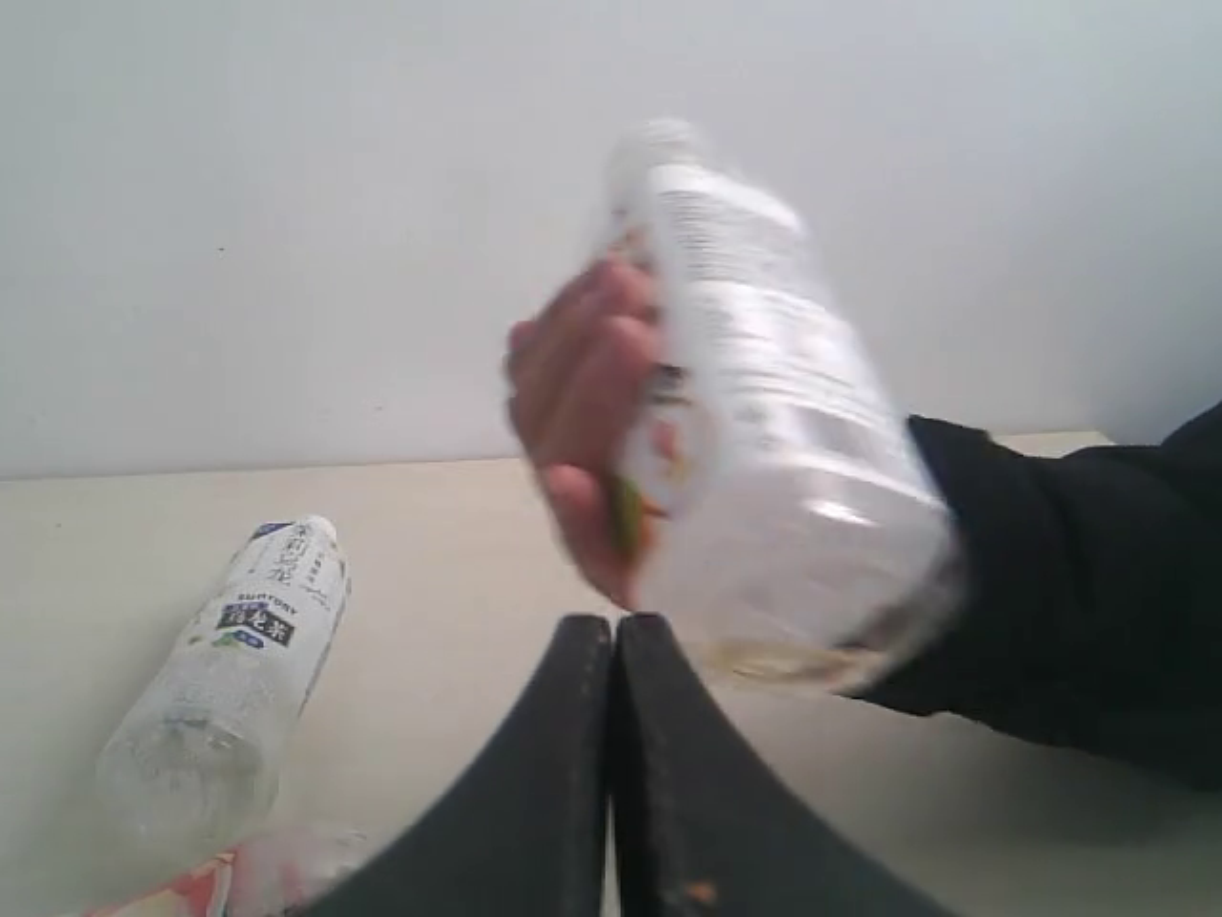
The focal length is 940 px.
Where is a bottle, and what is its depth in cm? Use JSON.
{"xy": [188, 765], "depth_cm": 36.7}
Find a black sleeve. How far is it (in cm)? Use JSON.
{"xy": [1083, 640], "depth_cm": 30.6}
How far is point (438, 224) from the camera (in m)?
0.60
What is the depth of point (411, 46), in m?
0.54
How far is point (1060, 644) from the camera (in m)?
0.30
